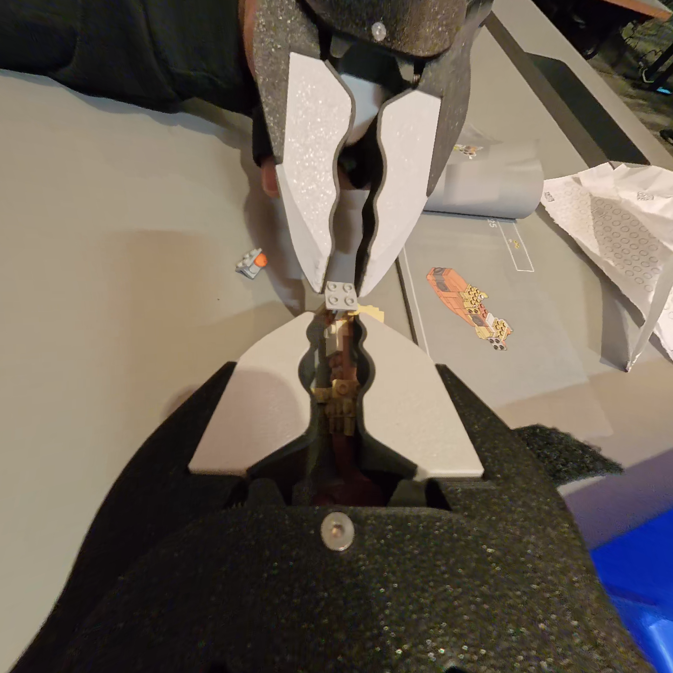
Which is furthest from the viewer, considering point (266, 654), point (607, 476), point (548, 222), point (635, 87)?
point (635, 87)

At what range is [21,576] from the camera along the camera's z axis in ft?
0.35

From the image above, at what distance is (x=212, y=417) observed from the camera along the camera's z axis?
2.95 inches

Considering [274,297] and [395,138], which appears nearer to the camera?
[395,138]

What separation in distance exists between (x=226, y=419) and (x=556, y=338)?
0.783 feet

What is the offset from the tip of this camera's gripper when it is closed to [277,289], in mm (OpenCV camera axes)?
(-38, -21, 38)

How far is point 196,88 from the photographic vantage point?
0.20 m

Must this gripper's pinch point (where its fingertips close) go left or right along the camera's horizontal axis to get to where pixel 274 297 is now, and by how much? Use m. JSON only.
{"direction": "left", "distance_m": 0.039}

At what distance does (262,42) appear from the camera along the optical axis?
107mm

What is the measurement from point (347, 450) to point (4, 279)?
7.90 inches

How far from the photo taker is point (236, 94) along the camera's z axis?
8.06 inches

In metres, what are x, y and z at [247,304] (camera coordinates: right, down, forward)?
(-0.054, -0.020, 0.173)

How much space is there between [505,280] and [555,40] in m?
0.61

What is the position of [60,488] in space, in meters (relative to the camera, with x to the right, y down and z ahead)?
(-0.117, 0.065, 0.120)

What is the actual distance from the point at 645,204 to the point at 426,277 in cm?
21.6

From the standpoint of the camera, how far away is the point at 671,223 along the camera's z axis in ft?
0.69

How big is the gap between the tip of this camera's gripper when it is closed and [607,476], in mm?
197

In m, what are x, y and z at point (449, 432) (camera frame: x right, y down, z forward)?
(0.029, 0.025, 0.072)

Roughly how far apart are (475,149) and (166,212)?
0.24 metres

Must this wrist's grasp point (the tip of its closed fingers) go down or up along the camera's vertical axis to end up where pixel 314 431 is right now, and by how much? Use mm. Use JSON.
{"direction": "down", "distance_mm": 34}

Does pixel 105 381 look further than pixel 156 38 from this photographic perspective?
No

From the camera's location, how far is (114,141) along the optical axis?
0.20 metres

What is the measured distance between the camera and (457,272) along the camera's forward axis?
8.56 inches

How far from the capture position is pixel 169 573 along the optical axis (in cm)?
4.4

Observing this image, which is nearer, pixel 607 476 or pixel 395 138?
pixel 395 138

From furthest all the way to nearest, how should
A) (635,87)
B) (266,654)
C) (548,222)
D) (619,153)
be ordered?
(635,87)
(619,153)
(548,222)
(266,654)

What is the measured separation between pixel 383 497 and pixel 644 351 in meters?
0.25
